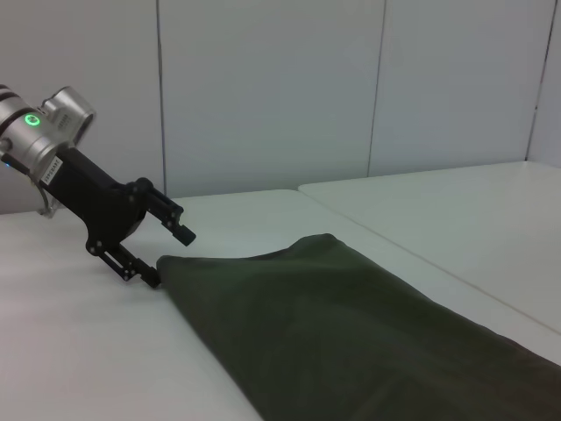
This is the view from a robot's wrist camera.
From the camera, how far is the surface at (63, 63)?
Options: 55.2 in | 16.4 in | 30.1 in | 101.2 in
30.1 in
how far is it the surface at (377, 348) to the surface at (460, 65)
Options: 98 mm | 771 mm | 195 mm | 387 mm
771 mm
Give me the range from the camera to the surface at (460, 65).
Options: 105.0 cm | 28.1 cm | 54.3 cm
105.0 cm
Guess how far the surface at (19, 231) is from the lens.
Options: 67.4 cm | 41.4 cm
67.4 cm
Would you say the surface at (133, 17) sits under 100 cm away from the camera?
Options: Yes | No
Yes
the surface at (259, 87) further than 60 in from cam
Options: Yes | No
No
